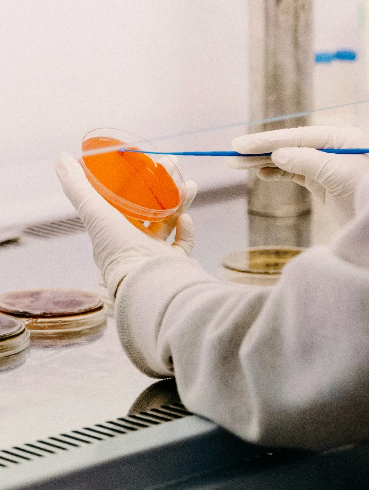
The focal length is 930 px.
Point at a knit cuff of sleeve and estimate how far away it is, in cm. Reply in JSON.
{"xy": [152, 306], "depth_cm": 64.8}
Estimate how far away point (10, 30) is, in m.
0.94
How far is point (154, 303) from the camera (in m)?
0.65
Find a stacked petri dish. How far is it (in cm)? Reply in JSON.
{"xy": [257, 264], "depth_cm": 87.7}
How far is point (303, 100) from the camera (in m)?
1.11
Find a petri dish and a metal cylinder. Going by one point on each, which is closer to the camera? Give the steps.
Petri dish: at (132, 175), depth ≈ 76.8 cm
Metal cylinder: at (277, 199), depth ≈ 112.1 cm
Comparison: 76.8 < 112.1
Answer: petri dish
